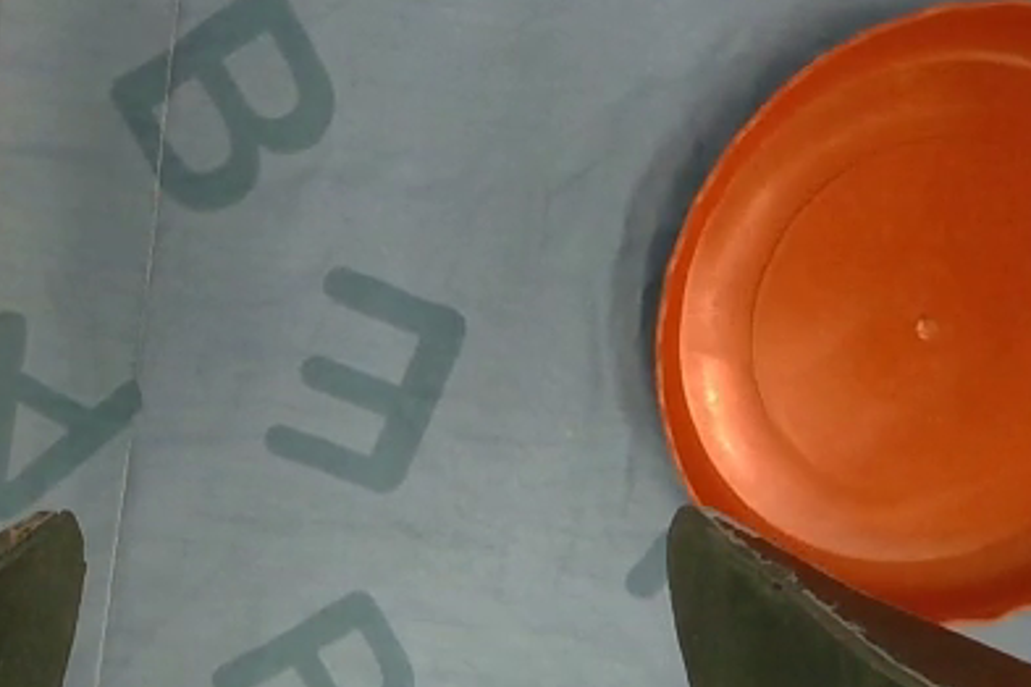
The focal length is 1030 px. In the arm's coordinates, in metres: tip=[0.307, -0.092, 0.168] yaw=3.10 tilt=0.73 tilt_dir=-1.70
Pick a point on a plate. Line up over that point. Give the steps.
Plate: at (943, 310)
Where the gripper would land: (339, 395)
Offset right in the image ≈ 0.176 m
Offset up in the image ≈ 0.022 m
Image right, in the arm's axes = (cos(yaw), sin(yaw)) = (cos(3.10), sin(3.10)) = (-0.999, 0.042)
Image up, in the arm's axes = (-sin(yaw), cos(yaw)) = (-0.042, -0.999)
Move = offset right × image right + offset up × image up = 0.176 × (-0.999, 0.042) + 0.022 × (-0.042, -0.999) = (-0.177, -0.015) m
Goal = tip + move = (0.307, -0.092) + (-0.177, -0.015) = (0.130, -0.107) m
Distance to move = √((-0.177)² + (-0.015)²) = 0.178 m
Lined up before the move (within 0.02 m)? 0.178 ≥ 0.02, so no
